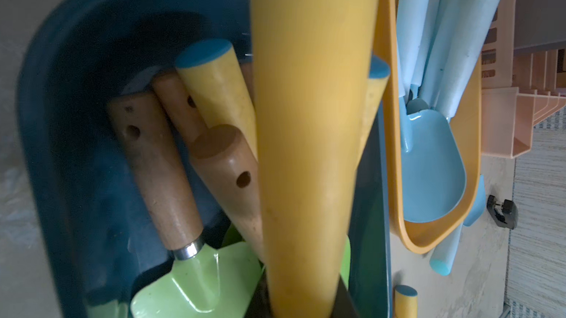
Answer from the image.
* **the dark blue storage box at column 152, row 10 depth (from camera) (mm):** 96
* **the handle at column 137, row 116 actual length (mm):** 79
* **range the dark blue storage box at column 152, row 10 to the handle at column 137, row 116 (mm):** 45
